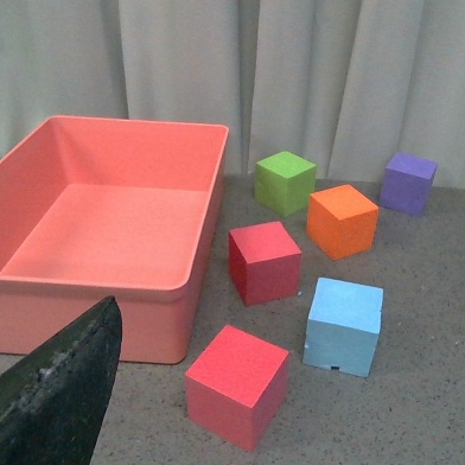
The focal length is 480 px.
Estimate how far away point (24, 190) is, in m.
0.57
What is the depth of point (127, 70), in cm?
68.0
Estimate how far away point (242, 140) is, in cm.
73.8
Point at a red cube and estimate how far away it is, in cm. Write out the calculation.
Position in the image: (237, 381)
Endpoints: (211, 430), (260, 339)
Span in pixels = √((260 - 211)² + (430 - 339)²) = 103 px
True span ≈ 8.0 cm
Depth = focal length · true span / span in pixels = 480 · 8.0 / 103 = 37.3 cm
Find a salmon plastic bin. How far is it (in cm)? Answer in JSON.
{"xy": [97, 209], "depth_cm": 64.3}
